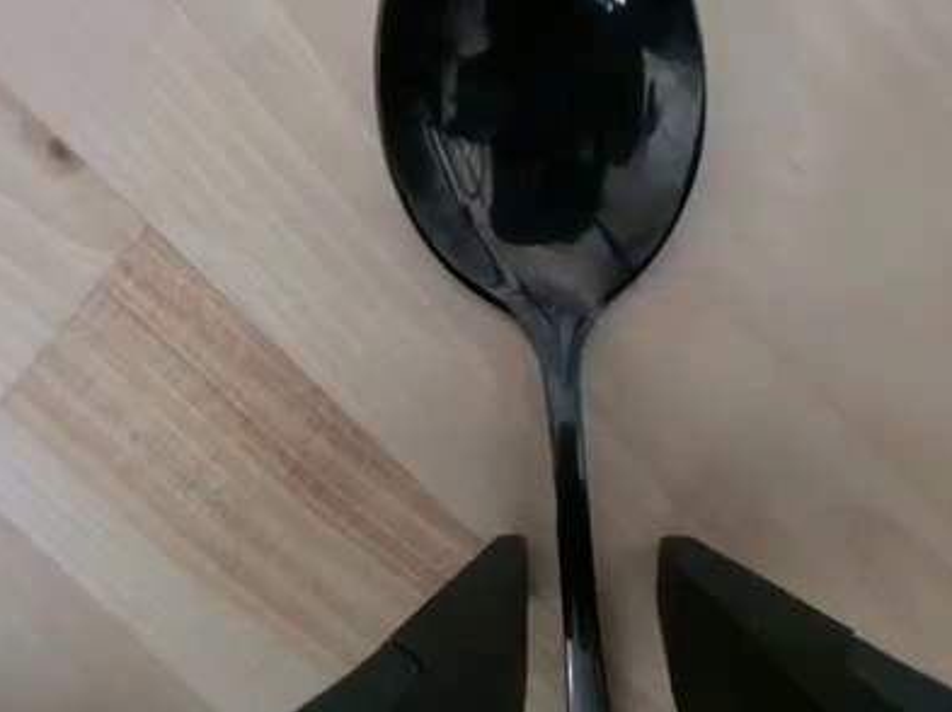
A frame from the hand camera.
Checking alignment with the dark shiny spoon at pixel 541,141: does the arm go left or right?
Left.
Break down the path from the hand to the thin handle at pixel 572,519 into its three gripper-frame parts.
0.6 cm left, 0.8 cm up, 0.2 cm back.
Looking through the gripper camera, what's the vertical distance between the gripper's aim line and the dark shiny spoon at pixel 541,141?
5.6 cm up.
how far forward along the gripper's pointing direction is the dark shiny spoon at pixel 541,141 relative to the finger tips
0.7 cm.
